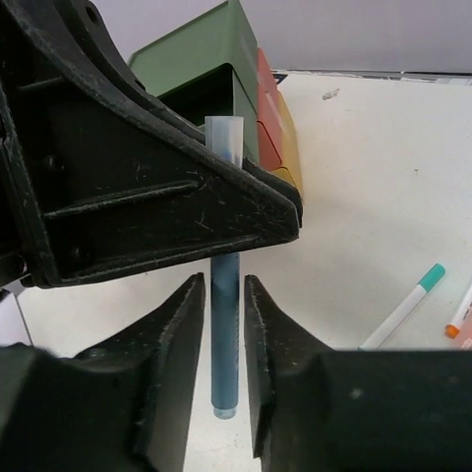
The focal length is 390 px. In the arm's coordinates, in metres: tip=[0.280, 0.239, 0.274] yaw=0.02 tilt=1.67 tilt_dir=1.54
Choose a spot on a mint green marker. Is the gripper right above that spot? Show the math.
Mint green marker: pixel (435, 274)
Spot straight below the gripper: (223, 284)
Gap right in the image ≈ 0.100 m
Gap up in the image ≈ 0.152 m
Image right, in the arm's axes = (cos(yaw), sin(yaw)) = (cos(0.02), sin(0.02)) = (1.000, 0.020)
Image up, in the arm's axes = (-sin(yaw), cos(yaw)) = (-0.020, 1.000)
Move = gap right × image right + gap up × image up = 0.100 × (1.000, 0.020) + 0.152 × (-0.020, 1.000) = (0.097, 0.154) m
Goal = tip + move = (0.280, 0.239) + (0.097, 0.154) = (0.377, 0.393) m
Distance to move = √(0.097² + 0.154²) = 0.182 m
Lined up (within 0.02 m)? 0.182 ≥ 0.02, so no
